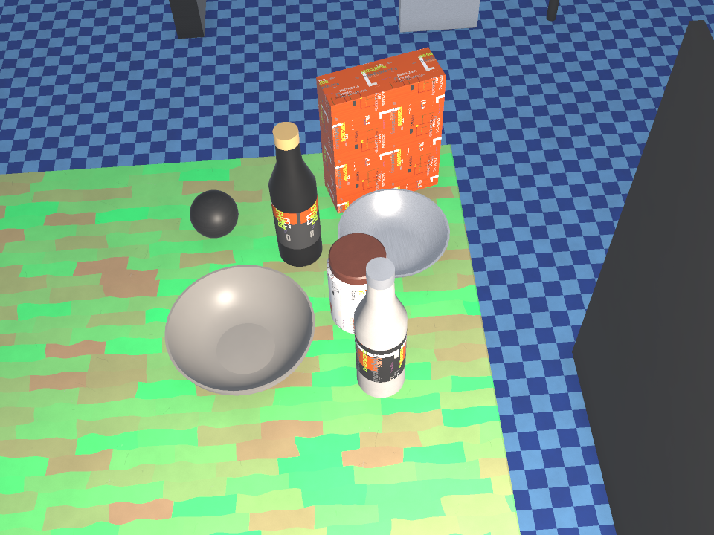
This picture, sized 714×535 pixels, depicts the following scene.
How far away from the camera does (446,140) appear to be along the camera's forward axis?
2251mm

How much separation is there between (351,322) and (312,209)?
151 mm

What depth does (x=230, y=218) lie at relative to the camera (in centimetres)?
117.4

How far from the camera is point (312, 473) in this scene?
3.303ft

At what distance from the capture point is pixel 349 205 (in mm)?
1190

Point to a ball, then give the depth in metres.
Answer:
[213, 214], 1.161 metres

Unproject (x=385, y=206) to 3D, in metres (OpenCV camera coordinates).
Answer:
(0.040, -0.085, 1.213)

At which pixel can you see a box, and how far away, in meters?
(381,125), 1.120 meters

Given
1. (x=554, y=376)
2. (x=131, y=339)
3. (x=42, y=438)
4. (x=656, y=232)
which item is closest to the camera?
(x=42, y=438)

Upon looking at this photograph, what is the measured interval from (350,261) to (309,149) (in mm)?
1259

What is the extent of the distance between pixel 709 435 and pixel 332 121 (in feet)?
2.187

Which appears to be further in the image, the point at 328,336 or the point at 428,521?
the point at 328,336

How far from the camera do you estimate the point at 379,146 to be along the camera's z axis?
114.9cm

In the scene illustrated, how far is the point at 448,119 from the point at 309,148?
1.237ft

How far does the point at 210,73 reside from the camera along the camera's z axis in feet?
7.952

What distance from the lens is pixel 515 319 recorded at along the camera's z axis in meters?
1.929

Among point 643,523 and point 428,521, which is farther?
point 643,523

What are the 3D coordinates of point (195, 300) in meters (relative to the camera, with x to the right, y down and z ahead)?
(-0.206, 0.042, 1.106)

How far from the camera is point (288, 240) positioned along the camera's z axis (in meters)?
1.134
